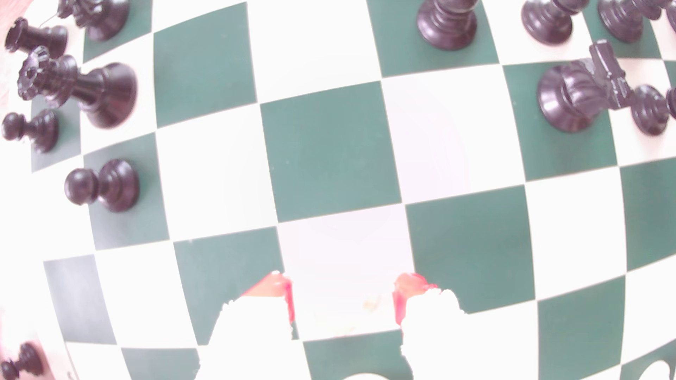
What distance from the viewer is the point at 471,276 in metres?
0.125

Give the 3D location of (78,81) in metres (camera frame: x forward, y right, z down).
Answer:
(0.103, -0.086, -0.037)

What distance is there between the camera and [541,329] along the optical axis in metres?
0.124

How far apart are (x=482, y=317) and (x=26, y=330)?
20.7cm

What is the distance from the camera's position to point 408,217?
0.412 ft

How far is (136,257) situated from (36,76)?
0.248 ft

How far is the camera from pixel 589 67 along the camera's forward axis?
0.316 feet

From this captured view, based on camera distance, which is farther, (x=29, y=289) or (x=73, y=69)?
(x=29, y=289)

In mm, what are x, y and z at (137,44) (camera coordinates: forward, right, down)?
(130, -79, -57)

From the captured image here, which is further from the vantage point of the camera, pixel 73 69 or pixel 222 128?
pixel 222 128

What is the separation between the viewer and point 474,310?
0.410ft

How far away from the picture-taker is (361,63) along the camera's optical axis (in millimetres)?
125

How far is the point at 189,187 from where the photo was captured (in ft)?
0.426

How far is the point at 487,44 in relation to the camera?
0.401ft

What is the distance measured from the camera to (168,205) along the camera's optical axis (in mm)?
131

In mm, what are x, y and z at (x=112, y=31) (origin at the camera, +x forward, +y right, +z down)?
(129, -93, -64)

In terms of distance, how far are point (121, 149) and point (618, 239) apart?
0.572 ft

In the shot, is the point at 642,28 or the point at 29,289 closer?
the point at 642,28

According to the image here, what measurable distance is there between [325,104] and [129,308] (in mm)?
100

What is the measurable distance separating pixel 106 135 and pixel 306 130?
76 mm

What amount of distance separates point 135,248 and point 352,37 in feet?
0.330
